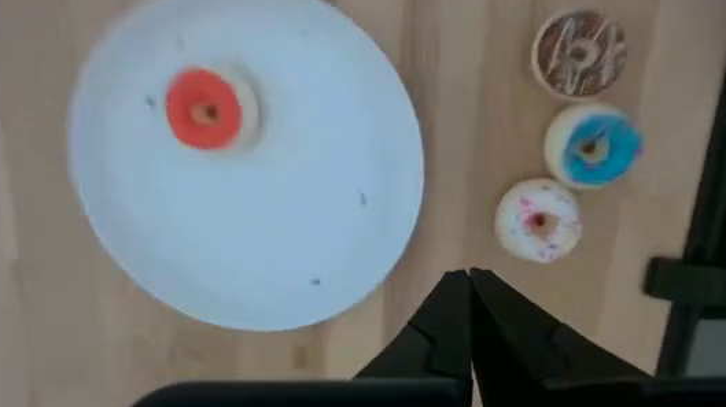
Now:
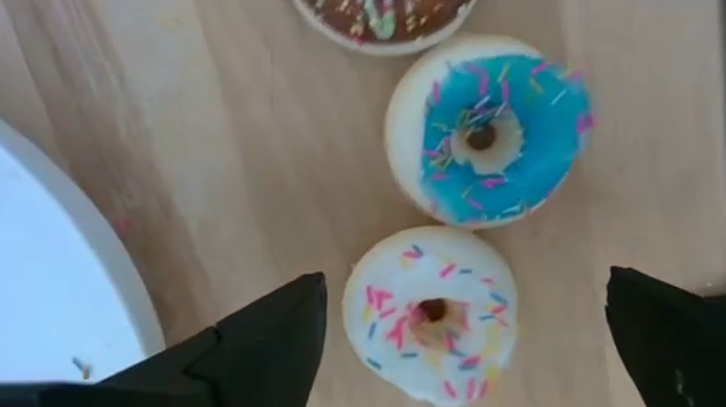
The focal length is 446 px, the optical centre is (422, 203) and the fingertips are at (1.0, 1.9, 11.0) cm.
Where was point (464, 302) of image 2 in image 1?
[559, 217]
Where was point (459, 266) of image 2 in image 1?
[564, 199]
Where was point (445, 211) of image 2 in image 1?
[566, 174]
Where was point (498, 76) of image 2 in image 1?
[608, 124]
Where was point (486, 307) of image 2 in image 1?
[571, 220]
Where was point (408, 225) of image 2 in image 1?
[541, 176]
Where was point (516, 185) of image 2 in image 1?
[601, 171]
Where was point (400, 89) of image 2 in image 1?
[559, 117]
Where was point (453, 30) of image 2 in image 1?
[594, 98]
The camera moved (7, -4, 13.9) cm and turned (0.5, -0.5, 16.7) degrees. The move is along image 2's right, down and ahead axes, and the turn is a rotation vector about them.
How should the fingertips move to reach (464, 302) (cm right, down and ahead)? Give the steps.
Same point in image 1: (559, 217)
Lens distortion: small
With the camera's turn undone = (559, 217) rotated by (-0.5, 0.5, -16.7) degrees = (562, 180)
Disparity in y = 180 − 302 = -122 px
Pixels from centre = 180 − 203 = -23 px
Depth = (focal length × move down − pixels from centre × move ahead) / disparity = (446 × (-4) − (-23) × 13.9) / (-122) = (-1784 − (-319.7)) / (-122) = -1464.3 / (-122) = 12.0 cm
Right of the camera = (x − centre x) × depth / focal length = (464 − 422) × 12.0 / 446 = 1.1 cm
Down from the camera = (y − centre y) × depth / focal length = (302 − 203) × 12.0 / 446 = 2.7 cm
Offset = (right, down, depth) − fingertips = (1.1, 2.7, 12.0) − (1.0, 1.9, 11.0) = (0.1, 0.8, 1.0) cm
Between the fingers? maybe
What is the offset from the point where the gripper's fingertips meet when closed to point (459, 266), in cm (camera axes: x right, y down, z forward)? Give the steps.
Same point in image 1: (564, 199)
Lens distortion: small
With the camera's turn undone = (564, 199) rotated by (-0.5, 0.5, -16.7) degrees = (562, 162)
Disparity in y = 162 − 266 = -104 px
Pixels from centre = 162 − 203 = -41 px
Depth = (focal length × move down − pixels from centre × move ahead) / disparity = (446 × (-4) − (-41) × 13.9) / (-104) = (-1784 − (-569.9)) / (-104) = -1214.1 / (-104) = 11.7 cm
Right of the camera = (x − centre x) × depth / focal length = (459 − 422) × 11.7 / 446 = 1.0 cm
Down from the camera = (y − centre y) × depth / focal length = (266 − 203) × 11.7 / 446 = 1.7 cm
Offset = (right, down, depth) − fingertips = (1.0, 1.7, 11.7) − (1.0, 1.9, 11.0) = (0.0, -0.2, 0.7) cm
Between the fingers? maybe
